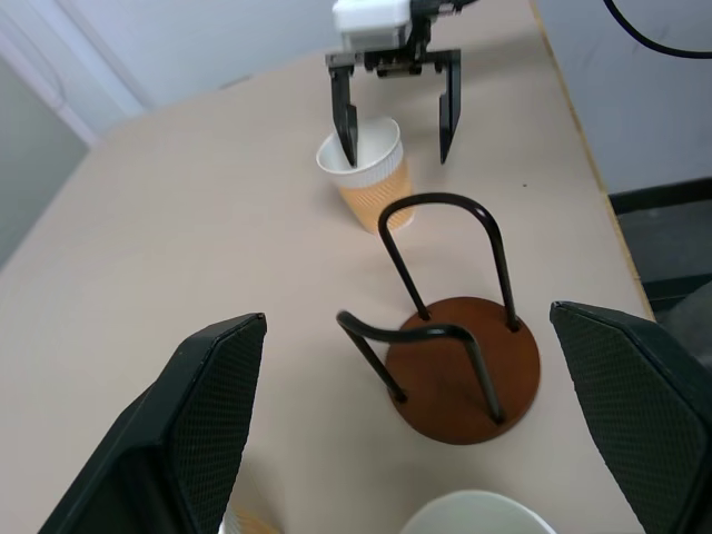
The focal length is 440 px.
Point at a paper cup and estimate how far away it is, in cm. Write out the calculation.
Pixel: (379, 180)
Edges: (341, 192), (402, 147)
Span in the image = sqrt((402 - 341)^2 + (192 - 147)^2) = 76 px
Physical span: about 5.9 cm
Distance = focal length * physical span / span in the image = 440 * 5.9 / 76 = 34.2 cm
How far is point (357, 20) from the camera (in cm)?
25.9
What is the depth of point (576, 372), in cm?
9.5
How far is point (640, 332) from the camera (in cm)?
7.6
